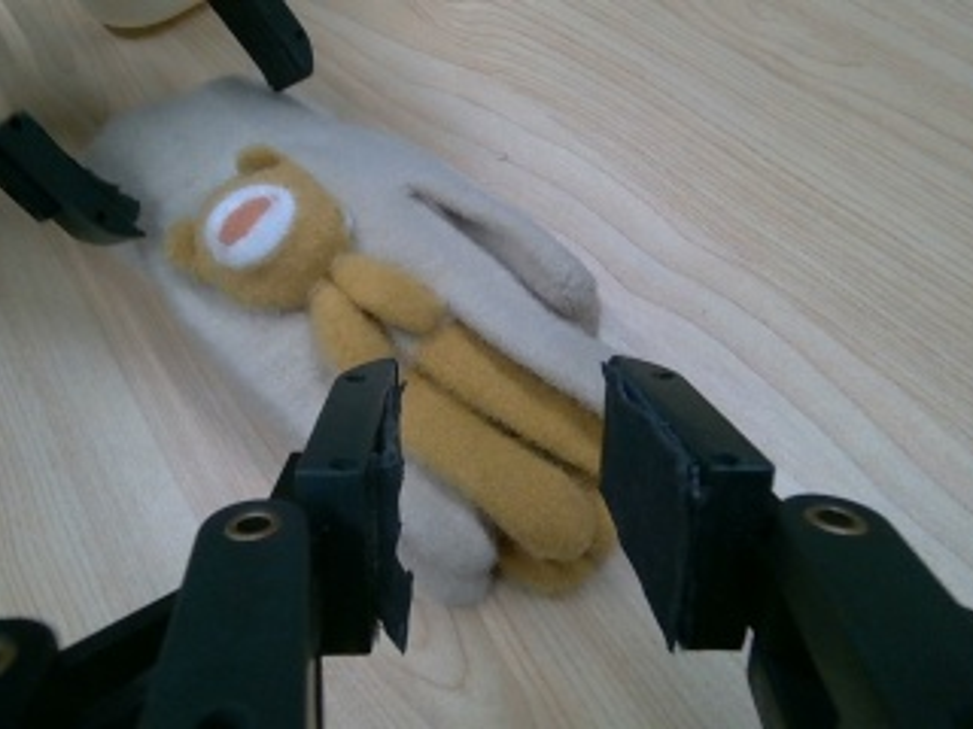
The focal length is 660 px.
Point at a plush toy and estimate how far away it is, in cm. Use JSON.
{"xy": [342, 259], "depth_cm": 16.9}
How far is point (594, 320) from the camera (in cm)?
19.0
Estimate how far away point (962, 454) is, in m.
0.170
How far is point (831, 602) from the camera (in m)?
0.058
